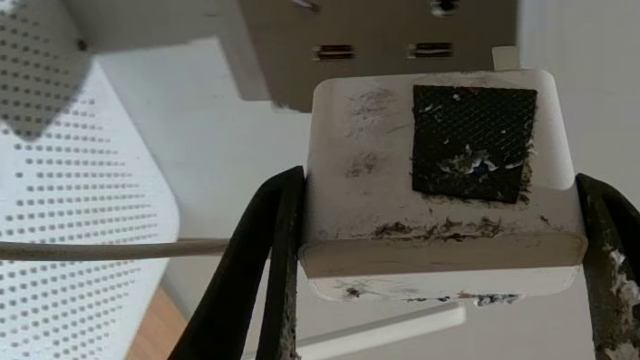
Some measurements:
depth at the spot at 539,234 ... 10.7 cm.
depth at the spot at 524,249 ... 10.8 cm.
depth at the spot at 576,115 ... 22.6 cm.
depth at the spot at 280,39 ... 19.7 cm.
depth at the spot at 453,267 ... 11.1 cm.
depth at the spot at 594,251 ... 10.4 cm.
